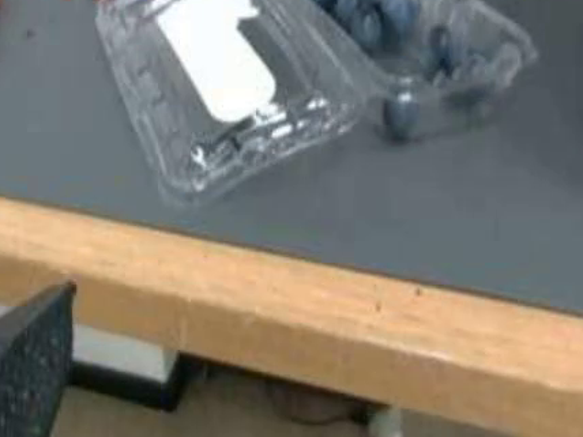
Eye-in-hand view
Prompt: What's the distance to the spot at pixel (x=176, y=188) from the camera position, in meters?
Response: About 0.304 metres

Prompt: Please determine whether the spot at pixel (x=379, y=232) is closer to the camera than the spot at pixel (x=559, y=4). Write 1 for yes and 0 for no.
Response: 1

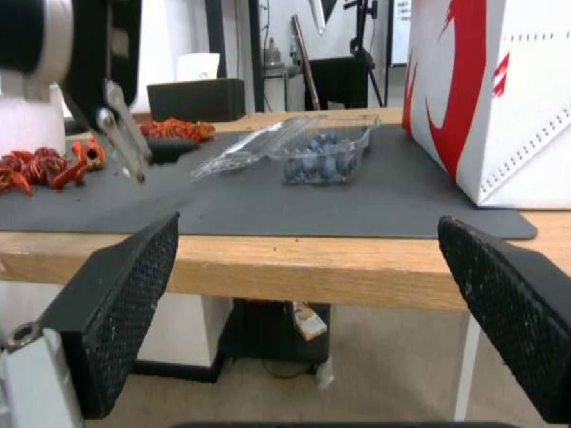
Prompt: What's the distance to the spot at pixel (x=261, y=59) from the camera position, in meters?
Response: About 1.463 metres

Prompt: Please determine whether the spot at pixel (x=213, y=30) is closer to the camera than the spot at pixel (x=13, y=296). Write 1 for yes and 0 for no.
Response: 1

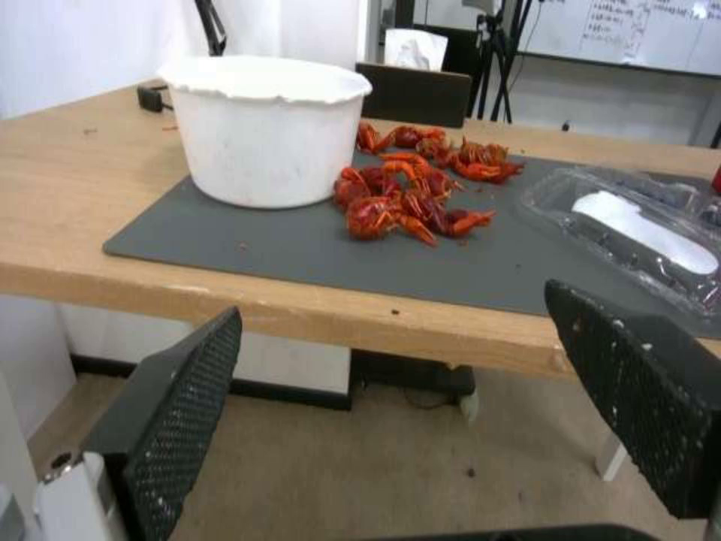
Prompt: What's the distance to the spot at pixel (x=484, y=284) from the camera position, in meters?
Response: About 0.305 metres

Prompt: Please determine whether the spot at pixel (x=562, y=413) is closer to the camera than the spot at pixel (x=121, y=191). Write 1 for yes and 0 for no.
Response: 0

